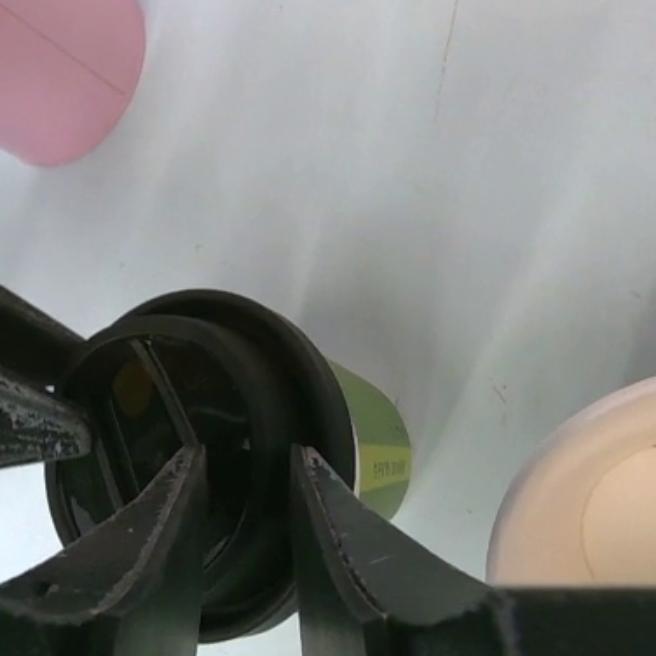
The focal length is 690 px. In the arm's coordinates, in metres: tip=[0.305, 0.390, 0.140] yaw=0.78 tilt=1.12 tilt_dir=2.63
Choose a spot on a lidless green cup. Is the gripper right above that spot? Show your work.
Lidless green cup: at (393, 459)
Spot straight below the gripper: (250, 464)
Error right in the picture ~ 0.003 m
Error up in the picture ~ 0.004 m
Picture right, in the arm's axes = (cos(yaw), sin(yaw)) = (cos(0.78), sin(0.78)) = (0.711, 0.703)
Picture up, in the arm's axes = (-sin(yaw), cos(yaw)) = (-0.703, 0.711)
Move = error right * picture right + error up * picture up = 0.003 * (0.711, 0.703) + 0.004 * (-0.703, 0.711) = (-0.001, 0.005) m
Goal = tip + move = (0.305, 0.390) + (-0.001, 0.005) = (0.304, 0.395) m
Length of the move = sqrt((-0.001)**2 + 0.005**2) = 0.005 m
Lined up (within 0.02 m)? 0.005 < 0.02, so yes
